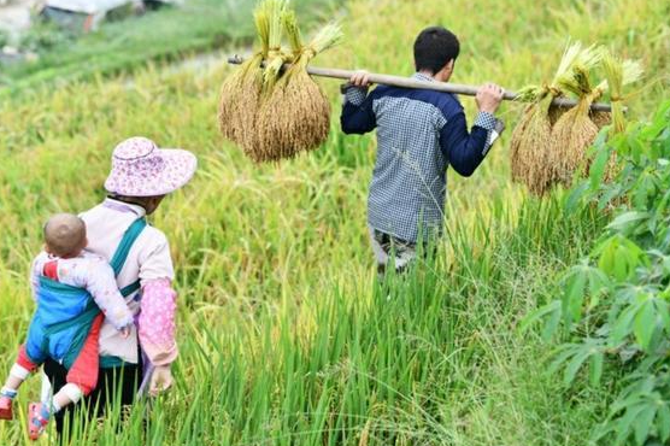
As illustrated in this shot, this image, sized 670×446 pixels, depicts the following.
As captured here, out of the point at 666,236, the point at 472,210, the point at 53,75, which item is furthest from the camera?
the point at 53,75

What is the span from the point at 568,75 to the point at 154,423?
1.75 meters

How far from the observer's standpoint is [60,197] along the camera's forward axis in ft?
39.9

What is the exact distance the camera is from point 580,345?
4.95 metres

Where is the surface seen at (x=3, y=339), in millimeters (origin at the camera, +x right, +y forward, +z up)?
(-1241, 8367, -435)

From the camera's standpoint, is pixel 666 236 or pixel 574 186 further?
pixel 574 186

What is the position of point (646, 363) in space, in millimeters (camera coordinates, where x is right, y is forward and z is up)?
(675, 4849, -304)

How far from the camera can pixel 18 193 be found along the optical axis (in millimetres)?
12233

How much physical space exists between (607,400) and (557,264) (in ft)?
5.53

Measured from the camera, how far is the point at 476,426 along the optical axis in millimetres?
5454

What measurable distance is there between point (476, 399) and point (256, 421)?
579mm

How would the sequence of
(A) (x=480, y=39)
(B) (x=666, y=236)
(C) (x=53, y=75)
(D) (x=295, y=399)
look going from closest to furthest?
1. (B) (x=666, y=236)
2. (D) (x=295, y=399)
3. (A) (x=480, y=39)
4. (C) (x=53, y=75)

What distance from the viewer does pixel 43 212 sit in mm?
11780

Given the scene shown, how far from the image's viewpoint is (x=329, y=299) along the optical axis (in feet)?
22.5

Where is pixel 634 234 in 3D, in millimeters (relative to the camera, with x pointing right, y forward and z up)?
(728, 5442, -28)

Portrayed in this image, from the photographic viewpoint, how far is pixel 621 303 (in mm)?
4680

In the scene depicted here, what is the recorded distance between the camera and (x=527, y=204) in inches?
294

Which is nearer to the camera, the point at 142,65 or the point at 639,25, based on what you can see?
the point at 639,25

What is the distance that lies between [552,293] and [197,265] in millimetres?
4161

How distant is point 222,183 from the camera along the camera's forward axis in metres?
11.0

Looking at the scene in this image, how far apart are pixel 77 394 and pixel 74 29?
59.2ft

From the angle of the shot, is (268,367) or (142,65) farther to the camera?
(142,65)

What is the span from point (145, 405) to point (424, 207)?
1.45 m
